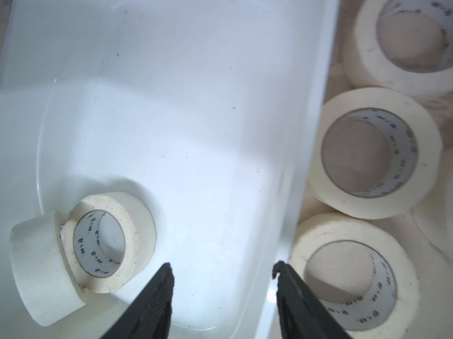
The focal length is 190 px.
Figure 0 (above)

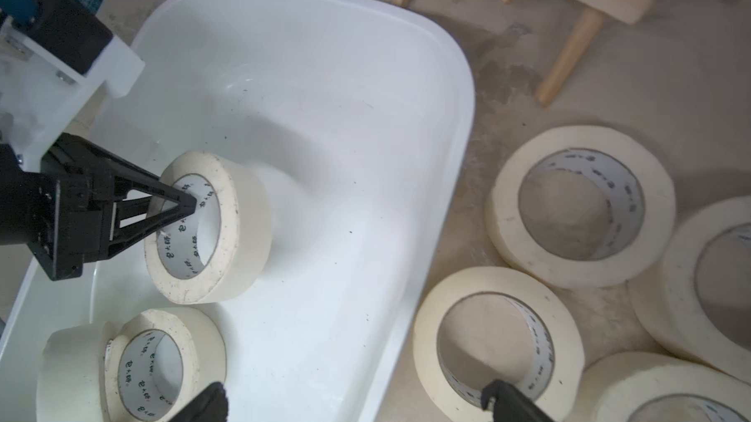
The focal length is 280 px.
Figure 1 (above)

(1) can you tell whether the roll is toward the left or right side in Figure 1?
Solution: right
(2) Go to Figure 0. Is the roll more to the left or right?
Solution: right
